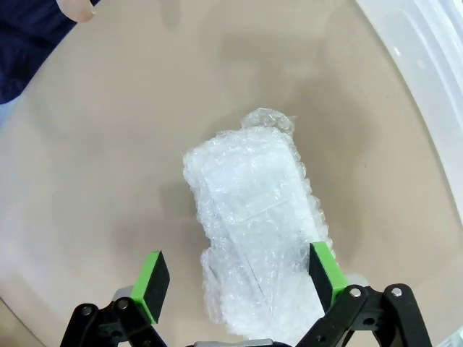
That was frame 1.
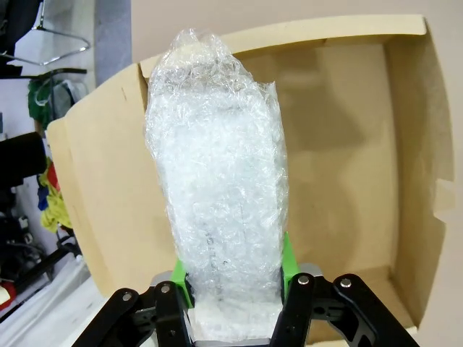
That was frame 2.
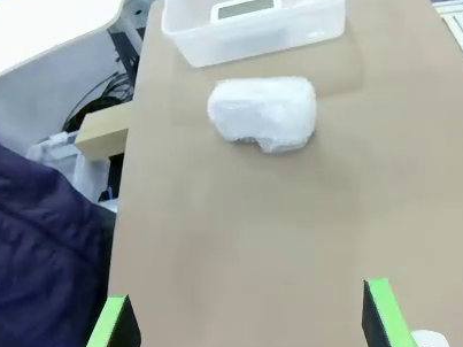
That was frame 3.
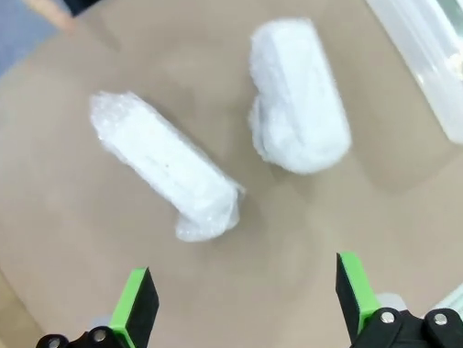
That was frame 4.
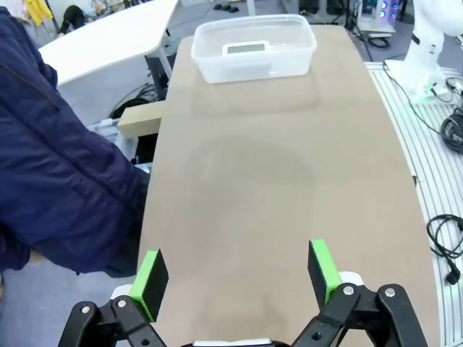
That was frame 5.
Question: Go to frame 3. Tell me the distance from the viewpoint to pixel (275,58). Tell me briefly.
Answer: I'd estimate 71.8 cm.

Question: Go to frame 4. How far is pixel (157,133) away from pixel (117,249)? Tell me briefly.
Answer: Around 16.9 cm.

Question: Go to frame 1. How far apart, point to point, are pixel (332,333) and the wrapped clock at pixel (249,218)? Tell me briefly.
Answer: Just about 6.9 cm.

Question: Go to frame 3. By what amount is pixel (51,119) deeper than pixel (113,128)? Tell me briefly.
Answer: That's about 58.5 cm.

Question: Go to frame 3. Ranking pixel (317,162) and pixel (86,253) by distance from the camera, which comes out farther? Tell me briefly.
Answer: The more distant is pixel (86,253).

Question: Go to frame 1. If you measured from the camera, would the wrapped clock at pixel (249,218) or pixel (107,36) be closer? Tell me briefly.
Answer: The nearer one is the wrapped clock at pixel (249,218).

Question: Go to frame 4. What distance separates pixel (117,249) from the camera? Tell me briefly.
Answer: Depth: 39.0 cm.

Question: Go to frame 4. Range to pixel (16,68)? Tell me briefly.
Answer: The camera is 38.4 cm from pixel (16,68).

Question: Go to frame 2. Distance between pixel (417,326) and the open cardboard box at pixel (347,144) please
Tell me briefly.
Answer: roughly 17.5 cm

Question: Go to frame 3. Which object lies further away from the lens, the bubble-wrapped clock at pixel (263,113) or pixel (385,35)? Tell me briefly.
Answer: That would be pixel (385,35).

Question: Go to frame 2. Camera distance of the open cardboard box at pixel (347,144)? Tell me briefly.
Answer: Close to 21.6 cm.

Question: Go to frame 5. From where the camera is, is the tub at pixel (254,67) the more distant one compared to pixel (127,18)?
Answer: no

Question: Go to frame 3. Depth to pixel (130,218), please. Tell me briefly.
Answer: 62.1 cm or so.

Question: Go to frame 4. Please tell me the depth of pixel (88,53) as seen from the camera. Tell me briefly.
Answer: About 38.4 cm.

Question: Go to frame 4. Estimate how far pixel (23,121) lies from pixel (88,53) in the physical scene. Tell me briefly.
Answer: ~12.8 cm

